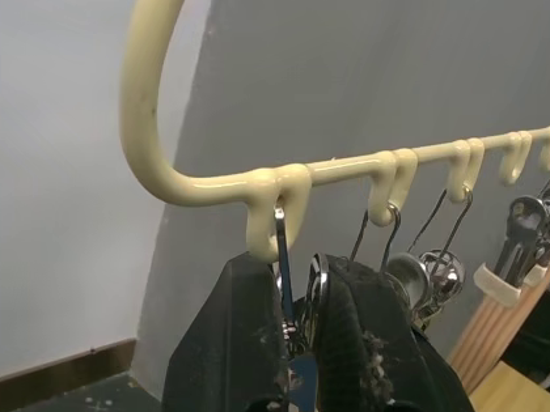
1. How far does the camera sit from the spot at [153, 152]?
[1] 123 millimetres [2] 193 millimetres [3] 78 millimetres [4] 50 millimetres
3
2. which one closer to camera, the spot at [297, 338] or the spot at [386, 174]?
[1] the spot at [297, 338] [2] the spot at [386, 174]
1
3. closer to camera: the spot at [388, 362] or the spot at [447, 151]?
[1] the spot at [388, 362] [2] the spot at [447, 151]
1
